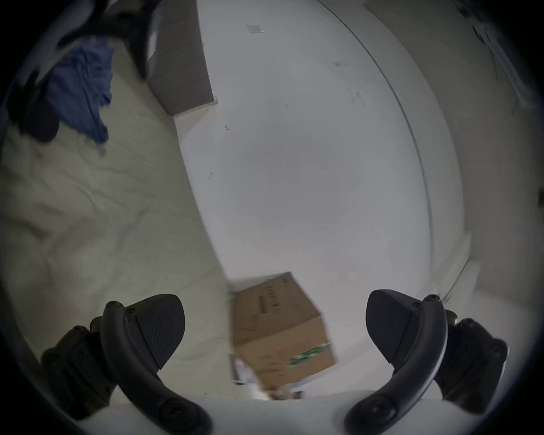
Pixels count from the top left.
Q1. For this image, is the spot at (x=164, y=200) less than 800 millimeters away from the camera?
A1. Yes

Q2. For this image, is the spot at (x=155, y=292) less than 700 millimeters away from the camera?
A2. Yes

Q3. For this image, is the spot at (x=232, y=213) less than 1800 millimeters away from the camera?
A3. Yes

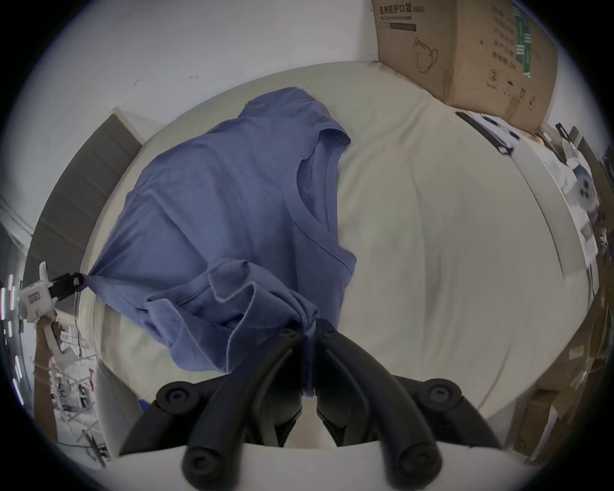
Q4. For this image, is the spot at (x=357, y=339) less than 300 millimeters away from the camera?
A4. Yes

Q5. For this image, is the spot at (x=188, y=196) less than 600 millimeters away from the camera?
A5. Yes

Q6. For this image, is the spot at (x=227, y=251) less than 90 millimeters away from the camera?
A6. No

